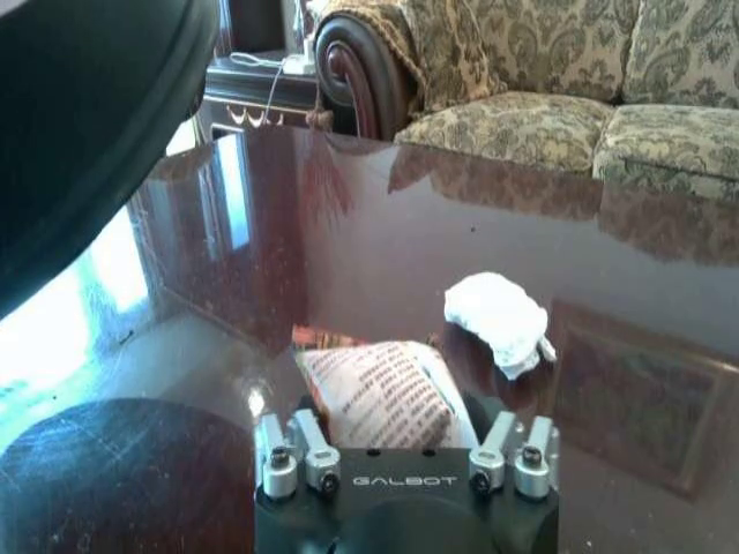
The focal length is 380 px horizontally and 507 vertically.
The 3D distance between pixel [359, 55] and pixel [637, 94] comes to 92 centimeters.
Measured from the camera, pixel [52, 322] is 30 centimeters away.
Of pixel [260, 112] and pixel [359, 55], the one with the larger depth is pixel [260, 112].
